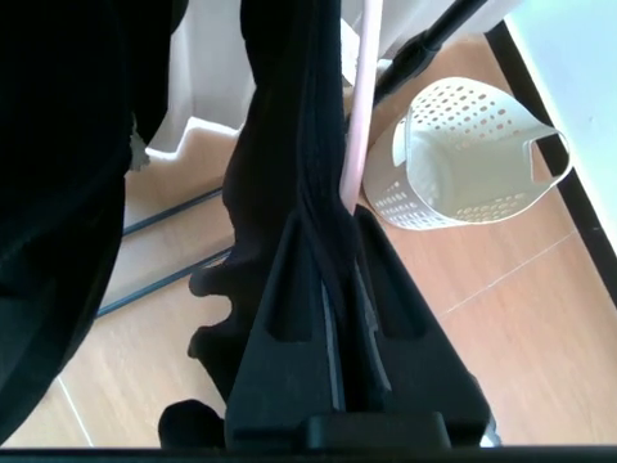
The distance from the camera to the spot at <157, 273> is 112.4 cm.
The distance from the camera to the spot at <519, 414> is 137.3 cm.
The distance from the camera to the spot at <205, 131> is 121.7 cm.
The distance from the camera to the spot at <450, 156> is 136.5 cm.
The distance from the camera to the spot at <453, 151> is 135.3 cm.
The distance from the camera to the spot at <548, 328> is 145.7 cm.
